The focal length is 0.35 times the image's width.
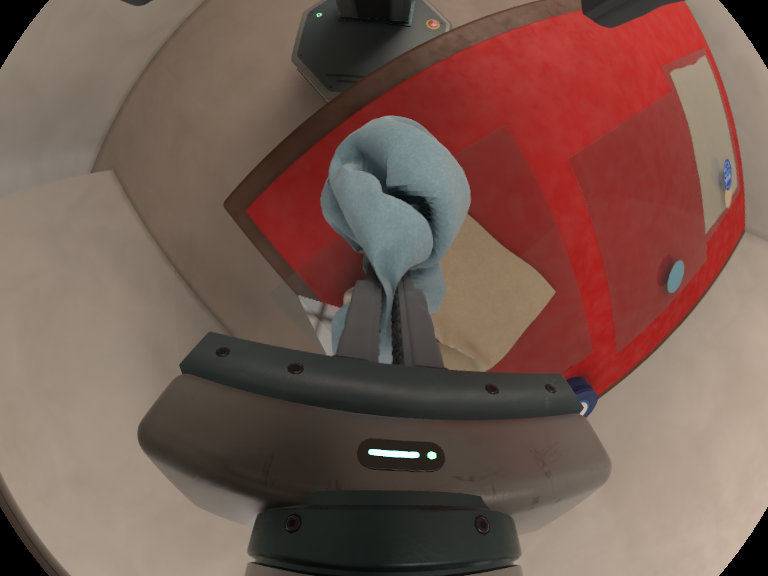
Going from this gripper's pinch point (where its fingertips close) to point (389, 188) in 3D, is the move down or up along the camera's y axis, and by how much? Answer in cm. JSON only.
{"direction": "up", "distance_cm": 5.5}

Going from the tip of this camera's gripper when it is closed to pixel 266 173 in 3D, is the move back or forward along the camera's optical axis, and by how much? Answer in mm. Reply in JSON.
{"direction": "forward", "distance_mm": 196}

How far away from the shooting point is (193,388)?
0.053 meters

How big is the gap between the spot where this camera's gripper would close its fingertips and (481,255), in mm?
297

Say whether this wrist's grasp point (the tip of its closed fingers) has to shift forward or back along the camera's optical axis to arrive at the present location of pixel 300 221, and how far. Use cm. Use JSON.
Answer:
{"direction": "forward", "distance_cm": 22.4}

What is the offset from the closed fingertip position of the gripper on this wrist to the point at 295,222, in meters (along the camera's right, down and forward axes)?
(-0.155, -0.104, 0.225)

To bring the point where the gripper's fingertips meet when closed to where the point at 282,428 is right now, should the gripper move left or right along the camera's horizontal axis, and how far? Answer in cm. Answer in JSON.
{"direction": "left", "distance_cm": 2.5}

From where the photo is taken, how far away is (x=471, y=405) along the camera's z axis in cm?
6.6

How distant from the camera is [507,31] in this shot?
0.908ft

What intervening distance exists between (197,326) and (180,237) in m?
0.509

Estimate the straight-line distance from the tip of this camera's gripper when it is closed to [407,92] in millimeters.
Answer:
331

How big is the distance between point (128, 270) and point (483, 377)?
1610 mm

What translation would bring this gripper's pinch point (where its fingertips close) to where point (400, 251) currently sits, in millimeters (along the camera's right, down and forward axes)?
(7, -11, -61)

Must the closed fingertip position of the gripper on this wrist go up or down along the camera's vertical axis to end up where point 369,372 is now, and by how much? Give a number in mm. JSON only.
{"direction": "down", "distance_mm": 34}

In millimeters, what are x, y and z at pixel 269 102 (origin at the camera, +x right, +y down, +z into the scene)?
(-514, -832, 915)

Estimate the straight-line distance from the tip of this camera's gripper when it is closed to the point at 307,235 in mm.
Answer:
282

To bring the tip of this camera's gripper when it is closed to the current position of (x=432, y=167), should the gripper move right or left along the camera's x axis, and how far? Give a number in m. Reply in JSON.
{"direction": "right", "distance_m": 0.027}

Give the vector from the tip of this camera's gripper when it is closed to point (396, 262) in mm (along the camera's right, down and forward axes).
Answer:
(5, -5, -60)

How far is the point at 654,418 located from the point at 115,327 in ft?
8.195

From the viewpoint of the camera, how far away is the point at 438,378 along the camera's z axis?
0.075 m
